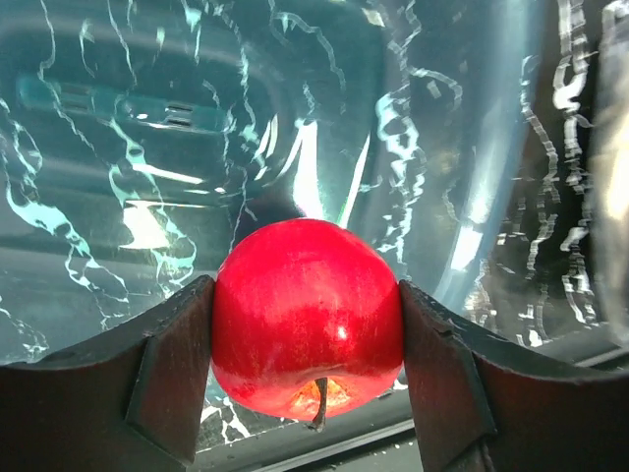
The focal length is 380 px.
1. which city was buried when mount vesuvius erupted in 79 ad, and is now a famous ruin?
pompeii
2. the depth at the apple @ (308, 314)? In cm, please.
11.9
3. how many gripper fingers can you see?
two
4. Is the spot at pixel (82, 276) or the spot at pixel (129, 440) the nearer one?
spot at pixel (129, 440)
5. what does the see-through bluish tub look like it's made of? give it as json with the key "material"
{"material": "plastic"}
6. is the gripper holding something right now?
yes, it is
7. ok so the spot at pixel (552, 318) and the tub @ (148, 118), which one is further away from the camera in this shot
spot at pixel (552, 318)
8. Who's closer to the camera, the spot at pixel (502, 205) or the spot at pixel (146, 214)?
spot at pixel (146, 214)
